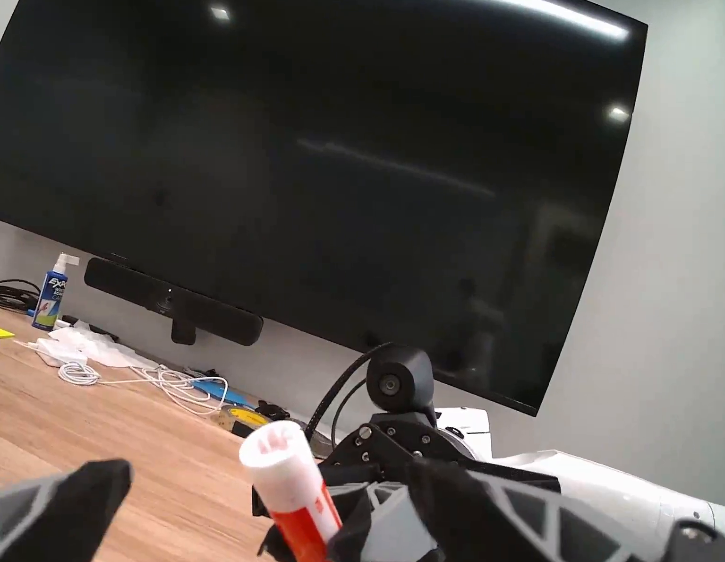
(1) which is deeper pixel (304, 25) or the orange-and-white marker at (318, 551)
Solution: pixel (304, 25)
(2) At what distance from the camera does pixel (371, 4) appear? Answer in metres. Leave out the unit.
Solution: 1.118
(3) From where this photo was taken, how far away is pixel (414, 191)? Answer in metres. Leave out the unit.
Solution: 1.054
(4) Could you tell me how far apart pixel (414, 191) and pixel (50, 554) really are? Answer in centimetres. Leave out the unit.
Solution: 103.2
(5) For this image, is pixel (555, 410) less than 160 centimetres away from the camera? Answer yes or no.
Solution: yes
